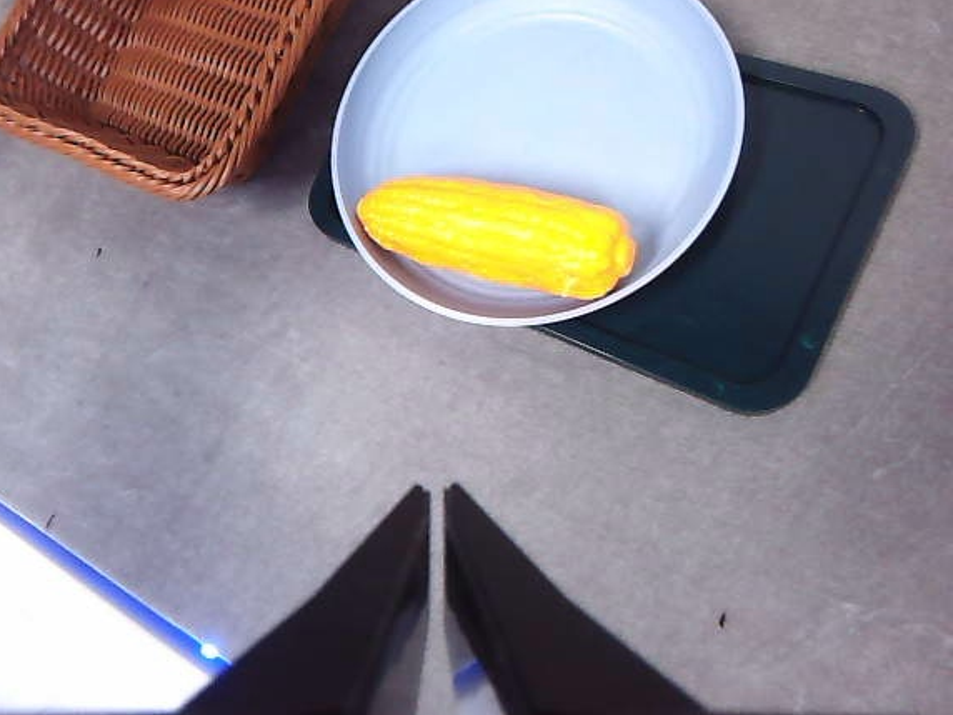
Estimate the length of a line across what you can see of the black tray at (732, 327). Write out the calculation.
Real span ≈ 16.3 cm
Edges: (663, 379), (803, 71)
Span in the image = √((803 - 663)² + (379 - 71)²) = 338 px
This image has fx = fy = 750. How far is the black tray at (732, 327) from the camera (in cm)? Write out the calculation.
Distance from the camera = focal length × real span / span in the image = 750 × 16.3 / 338 = 36.2 cm
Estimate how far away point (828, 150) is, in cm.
34.7
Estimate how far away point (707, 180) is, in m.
0.342
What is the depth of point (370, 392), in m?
0.383
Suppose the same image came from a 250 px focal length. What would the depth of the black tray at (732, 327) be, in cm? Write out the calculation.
Distance from the camera = focal length × real span / span in the image = 250 × 16.3 / 338 = 12.1 cm
